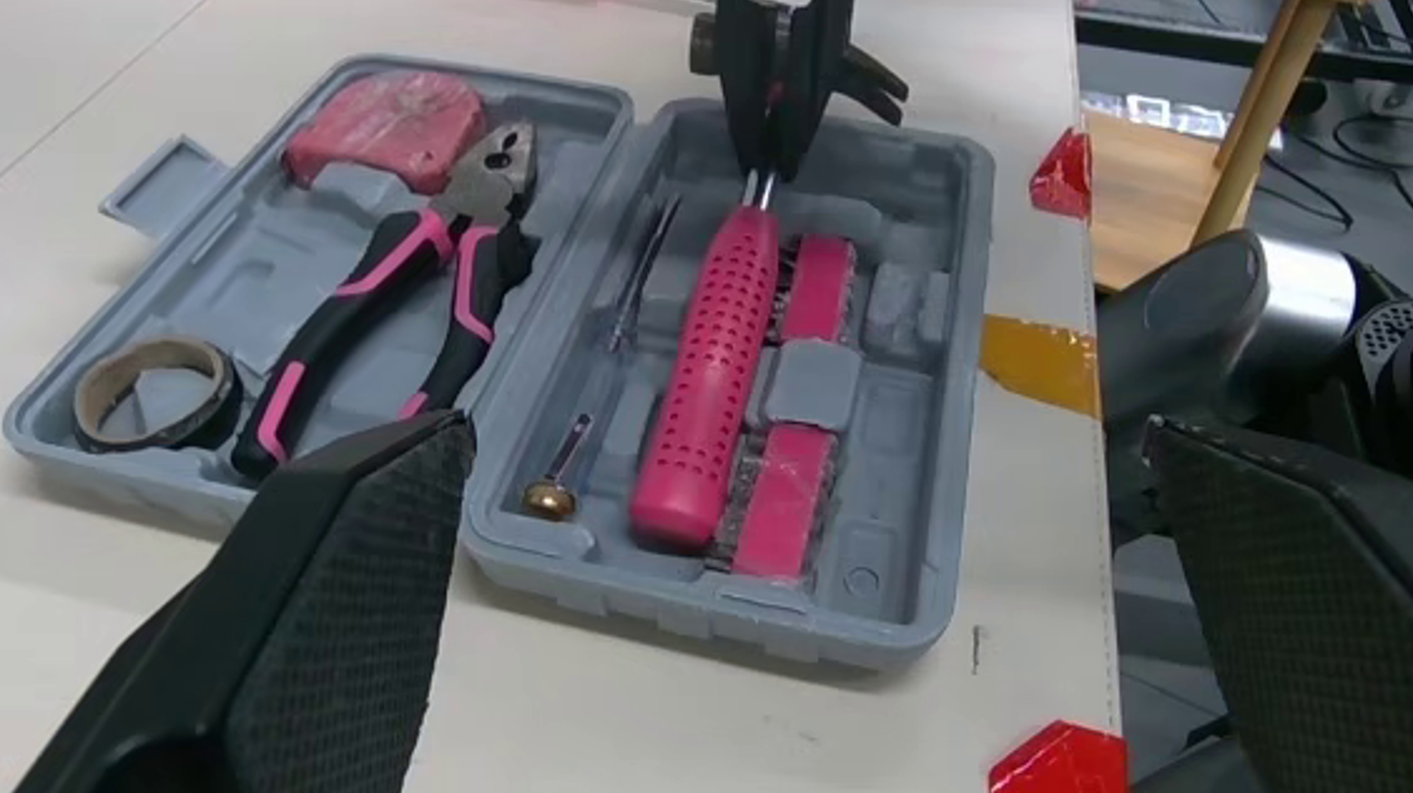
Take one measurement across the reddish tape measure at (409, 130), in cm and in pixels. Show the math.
True size ≈ 6.2 cm
Edges: (311, 121), (478, 138)
Apparent size = √((478 - 311)² + (138 - 121)²) = 168 px
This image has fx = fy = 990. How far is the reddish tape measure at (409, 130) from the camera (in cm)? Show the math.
Distance = focal length · true size / apparent size = 990 · 6.2 / 168 = 36.5 cm
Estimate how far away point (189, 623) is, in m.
0.062
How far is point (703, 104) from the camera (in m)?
0.355
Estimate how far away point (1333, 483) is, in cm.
7.6
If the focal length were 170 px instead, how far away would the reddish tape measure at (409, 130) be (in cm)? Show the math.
Distance = focal length · true size / apparent size = 170 · 6.2 / 168 = 6.3 cm
